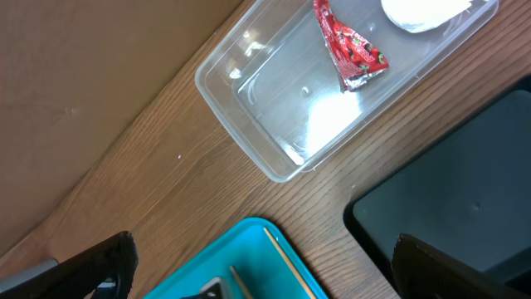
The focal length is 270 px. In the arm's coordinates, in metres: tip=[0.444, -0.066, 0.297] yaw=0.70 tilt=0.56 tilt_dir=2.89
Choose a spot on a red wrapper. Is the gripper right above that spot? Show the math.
Red wrapper: pixel (360, 61)
Spot straight below the gripper: (338, 176)
Error right in the picture: about 0.032 m
Error up in the picture: about 0.156 m
Picture right, in the arm's axes = (cos(yaw), sin(yaw)) = (cos(0.70), sin(0.70)) = (0.765, 0.644)
Picture up, in the arm's axes = (-sin(yaw), cos(yaw)) = (-0.644, 0.765)
Move = error right * picture right + error up * picture up = 0.032 * (0.765, 0.644) + 0.156 * (-0.644, 0.765) = (-0.076, 0.140) m
New position = tip + move = (0.444, -0.066) + (-0.076, 0.140) = (0.368, 0.074) m
Length of the move = sqrt((-0.076)^2 + 0.140^2) = 0.159 m
Lined up (within 0.02 m)? 0.159 >= 0.02, so no
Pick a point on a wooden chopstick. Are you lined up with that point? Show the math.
Wooden chopstick: pixel (274, 241)
Spot straight below the gripper: (338, 176)
Error right in the picture: about -0.095 m
Error up in the picture: about -0.103 m
Picture right, in the arm's axes = (cos(yaw), sin(yaw)) = (cos(0.70), sin(0.70)) = (0.765, 0.644)
Picture up, in the arm's axes = (-sin(yaw), cos(yaw)) = (-0.644, 0.765)
Move = error right * picture right + error up * picture up = -0.095 * (0.765, 0.644) + (-0.103) * (-0.644, 0.765) = (-0.006, -0.140) m
New position = tip + move = (0.444, -0.066) + (-0.006, -0.140) = (0.438, -0.206) m
Length of the move = sqrt((-0.006)^2 + (-0.140)^2) = 0.140 m
Lined up (within 0.02 m)? 0.140 >= 0.02, so no
